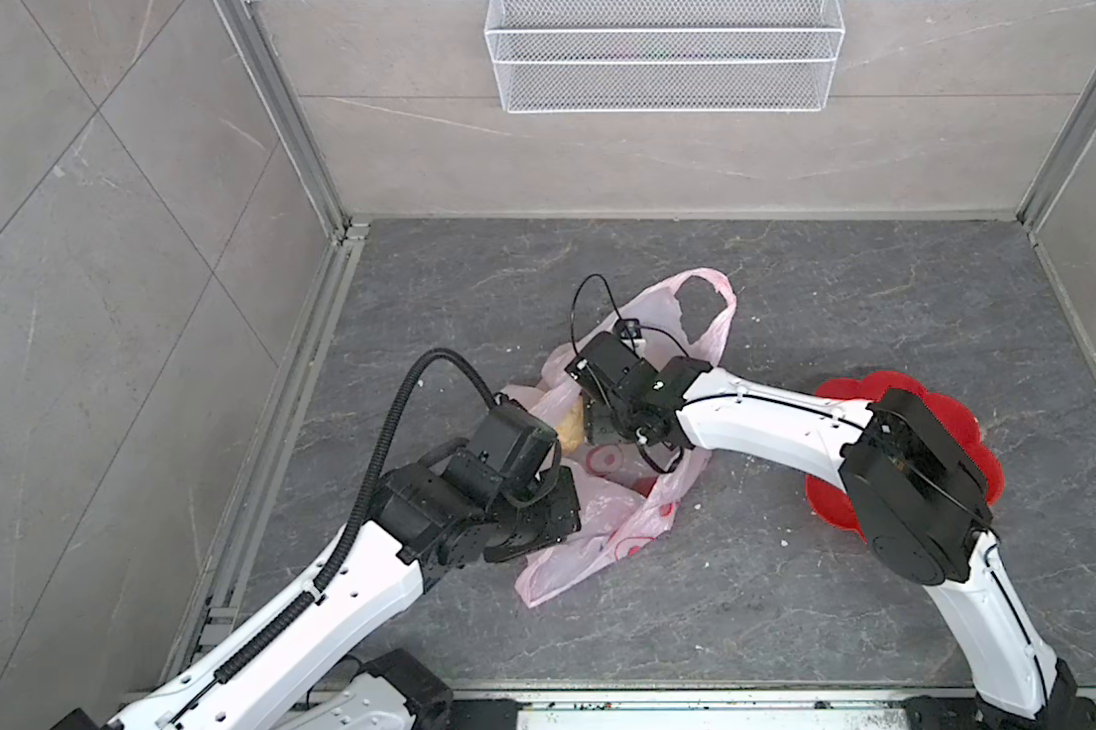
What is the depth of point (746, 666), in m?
0.799
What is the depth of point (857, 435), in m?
0.557
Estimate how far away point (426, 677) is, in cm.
67.5
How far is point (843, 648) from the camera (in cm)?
80.9
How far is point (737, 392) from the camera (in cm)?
65.1
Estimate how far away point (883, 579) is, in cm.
85.9
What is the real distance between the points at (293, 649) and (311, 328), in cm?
77.9
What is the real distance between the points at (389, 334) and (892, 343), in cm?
74.6
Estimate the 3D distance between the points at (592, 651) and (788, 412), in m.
0.407
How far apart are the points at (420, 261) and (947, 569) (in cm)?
90.6
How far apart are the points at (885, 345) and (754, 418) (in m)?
0.518
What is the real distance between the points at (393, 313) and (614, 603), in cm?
54.6
